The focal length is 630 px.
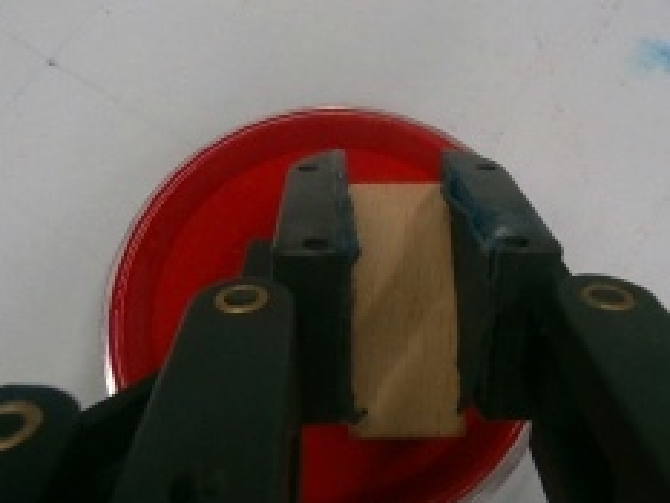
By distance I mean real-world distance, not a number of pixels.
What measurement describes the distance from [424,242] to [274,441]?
48 millimetres

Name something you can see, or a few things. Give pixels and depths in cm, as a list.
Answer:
- small wooden block (404, 320): 9.4 cm

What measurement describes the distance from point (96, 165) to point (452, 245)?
0.267 ft

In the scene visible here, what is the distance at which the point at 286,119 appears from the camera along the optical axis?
0.386ft

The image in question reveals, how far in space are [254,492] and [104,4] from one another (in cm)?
13.3

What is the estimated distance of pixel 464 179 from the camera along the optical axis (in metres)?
0.094

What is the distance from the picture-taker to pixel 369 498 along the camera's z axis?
0.099 metres

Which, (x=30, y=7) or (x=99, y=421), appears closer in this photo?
(x=99, y=421)

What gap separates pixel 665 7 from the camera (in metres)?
0.139

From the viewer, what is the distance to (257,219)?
0.115 meters

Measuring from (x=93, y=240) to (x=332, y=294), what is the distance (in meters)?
0.069

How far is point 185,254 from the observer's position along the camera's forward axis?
0.113 meters

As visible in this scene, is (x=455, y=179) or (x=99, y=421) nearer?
(x=99, y=421)

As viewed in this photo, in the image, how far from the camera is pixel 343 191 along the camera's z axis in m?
0.095

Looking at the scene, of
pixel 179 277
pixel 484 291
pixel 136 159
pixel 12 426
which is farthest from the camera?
pixel 136 159

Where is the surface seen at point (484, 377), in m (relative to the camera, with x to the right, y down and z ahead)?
(0.021, 0.018, 0.086)

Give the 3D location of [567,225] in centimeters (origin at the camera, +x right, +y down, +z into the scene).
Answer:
(4.7, -0.5, 12.5)

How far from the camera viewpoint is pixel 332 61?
14.0 centimetres
